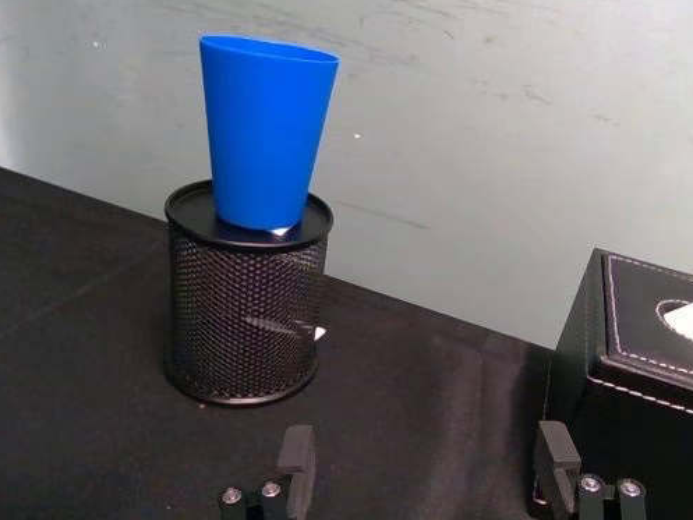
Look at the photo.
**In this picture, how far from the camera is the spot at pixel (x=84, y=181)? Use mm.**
The distance between the lens and the spot at pixel (x=84, y=181) is 910 mm.

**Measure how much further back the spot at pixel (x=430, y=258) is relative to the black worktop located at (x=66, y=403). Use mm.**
The depth gap between the black worktop located at (x=66, y=403) and the farther spot at pixel (x=430, y=258) is 413 mm.

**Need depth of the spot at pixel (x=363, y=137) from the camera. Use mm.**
In camera coordinates, the spot at pixel (x=363, y=137) has a depth of 673 mm.

